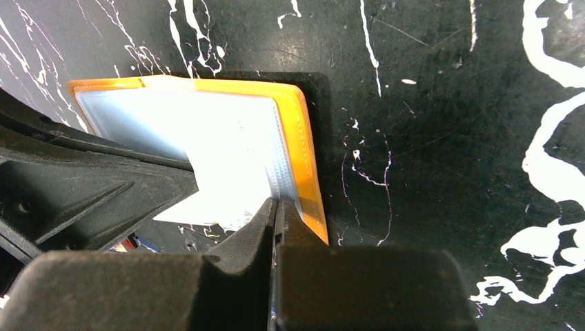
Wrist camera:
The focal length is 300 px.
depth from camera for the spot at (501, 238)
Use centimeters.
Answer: 10.9 cm.
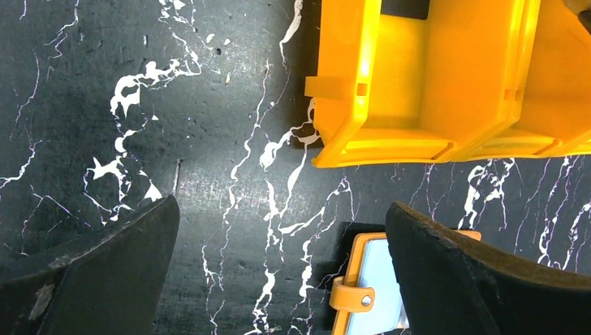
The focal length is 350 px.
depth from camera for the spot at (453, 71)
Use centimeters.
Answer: 27.0 cm.
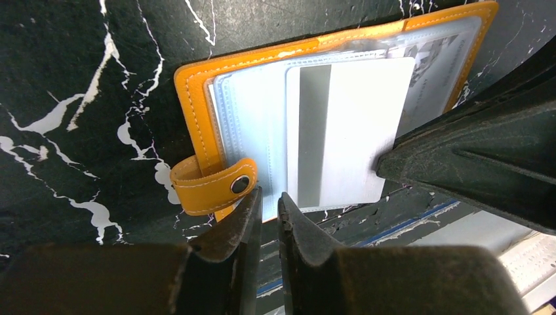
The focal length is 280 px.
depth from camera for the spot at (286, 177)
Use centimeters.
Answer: 15.1 cm.
